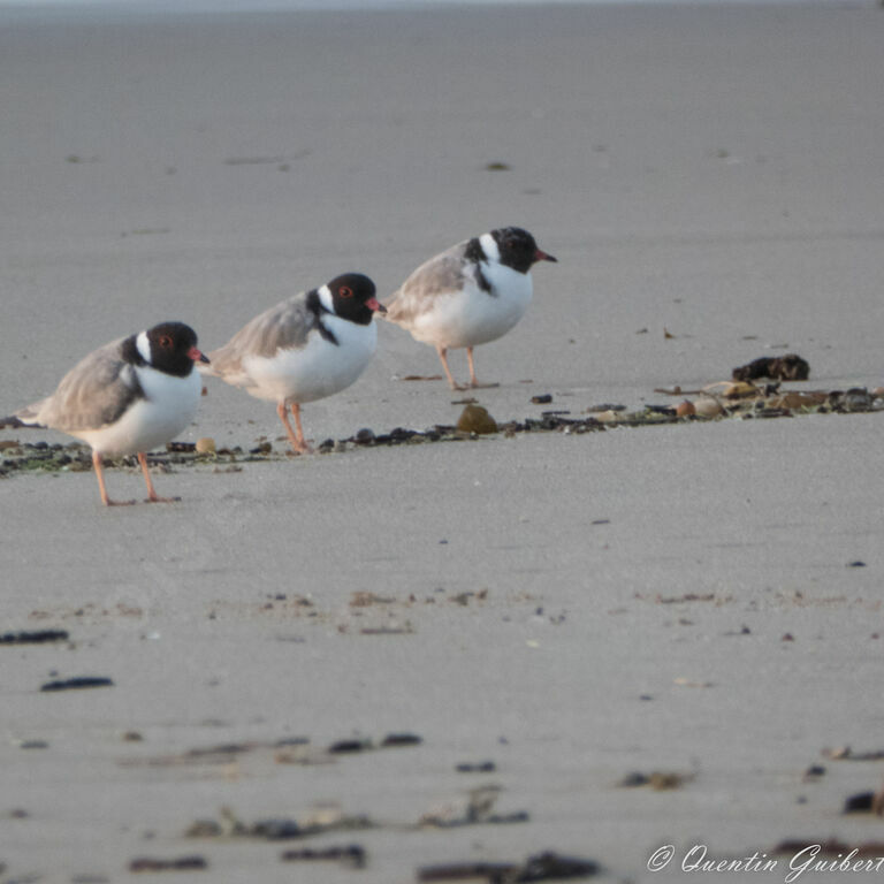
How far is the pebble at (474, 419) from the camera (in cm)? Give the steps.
Edges: (456, 426), (498, 426)
True size ≈ 16.5 cm
Size in pixels = 498 - 456 = 42 px
Focal length ≈ 3380 px
Distance from the camera = focal length × true size / size in pixels = 3380 × 16.5 / 42 = 1327.9 cm
